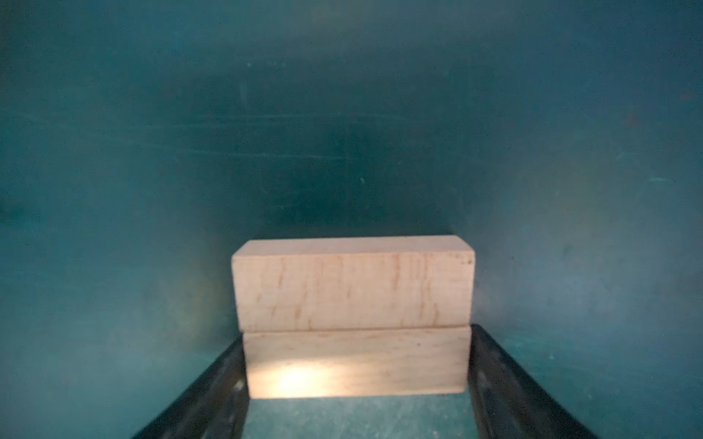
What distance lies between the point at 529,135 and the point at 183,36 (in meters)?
0.115

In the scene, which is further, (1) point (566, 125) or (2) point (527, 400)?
(1) point (566, 125)

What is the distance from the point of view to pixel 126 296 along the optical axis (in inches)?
3.64

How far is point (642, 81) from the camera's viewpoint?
3.19 inches

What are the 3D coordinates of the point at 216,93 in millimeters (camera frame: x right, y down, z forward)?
(-44, -33, 79)

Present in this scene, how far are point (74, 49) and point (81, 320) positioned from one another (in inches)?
3.54

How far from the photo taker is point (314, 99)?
0.080 metres

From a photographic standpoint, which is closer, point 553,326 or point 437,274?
point 437,274

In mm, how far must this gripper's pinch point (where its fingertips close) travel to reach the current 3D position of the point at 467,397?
57

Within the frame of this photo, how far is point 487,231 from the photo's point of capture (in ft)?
0.296

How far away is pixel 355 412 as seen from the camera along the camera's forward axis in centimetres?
10.5

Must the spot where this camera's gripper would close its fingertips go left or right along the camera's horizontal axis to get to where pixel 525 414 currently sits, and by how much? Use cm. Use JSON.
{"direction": "right", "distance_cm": 4.5}

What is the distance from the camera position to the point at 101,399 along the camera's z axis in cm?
10.1

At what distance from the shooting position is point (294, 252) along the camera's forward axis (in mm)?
76

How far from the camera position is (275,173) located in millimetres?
85

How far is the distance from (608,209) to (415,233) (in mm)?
70

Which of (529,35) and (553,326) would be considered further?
(553,326)

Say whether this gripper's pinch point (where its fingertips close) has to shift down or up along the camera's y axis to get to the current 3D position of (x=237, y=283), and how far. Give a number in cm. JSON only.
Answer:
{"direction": "up", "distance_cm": 2.7}

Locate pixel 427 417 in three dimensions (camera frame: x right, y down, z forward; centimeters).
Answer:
(3.2, 8.7, 10.6)

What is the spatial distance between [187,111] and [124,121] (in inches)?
0.83

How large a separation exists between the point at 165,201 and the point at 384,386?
0.313 ft

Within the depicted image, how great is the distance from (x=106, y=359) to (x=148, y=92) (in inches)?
3.88

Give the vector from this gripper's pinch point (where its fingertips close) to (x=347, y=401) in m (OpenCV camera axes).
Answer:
(-0.002, 0.028, 0.009)

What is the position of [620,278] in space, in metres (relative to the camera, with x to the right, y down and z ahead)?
(0.103, 0.028, 0.095)

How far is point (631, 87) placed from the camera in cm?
8.1
